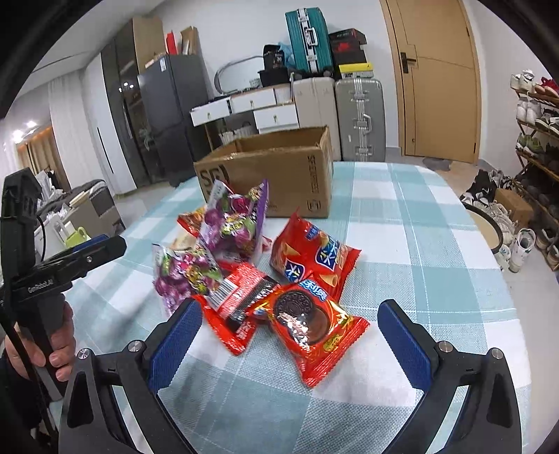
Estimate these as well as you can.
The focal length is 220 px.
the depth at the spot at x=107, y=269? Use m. 0.322
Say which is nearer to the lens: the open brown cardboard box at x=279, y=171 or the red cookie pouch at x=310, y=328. red cookie pouch
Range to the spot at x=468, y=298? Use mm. 167
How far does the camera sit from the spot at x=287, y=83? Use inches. 57.9
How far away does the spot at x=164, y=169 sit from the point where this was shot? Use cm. 234.4
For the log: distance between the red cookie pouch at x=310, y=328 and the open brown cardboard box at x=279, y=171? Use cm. 22.8
